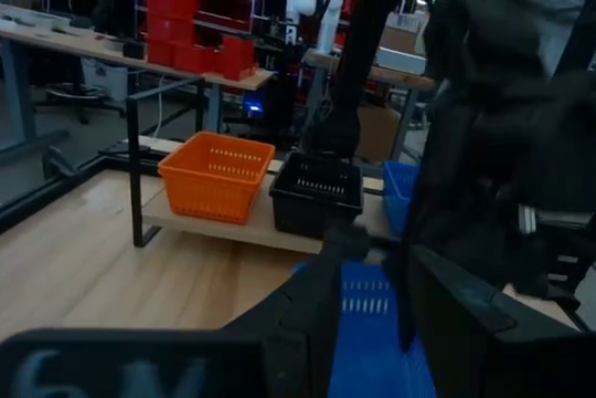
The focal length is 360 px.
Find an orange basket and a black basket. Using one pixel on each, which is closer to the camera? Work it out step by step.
Orange basket: at (209, 199), depth ≈ 41.8 cm
Black basket: at (317, 184), depth ≈ 55.8 cm
Comparison: 41.8 < 55.8
Closer to the camera: orange basket
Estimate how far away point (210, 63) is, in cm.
195.2
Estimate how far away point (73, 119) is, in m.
2.952
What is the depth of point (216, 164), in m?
0.538
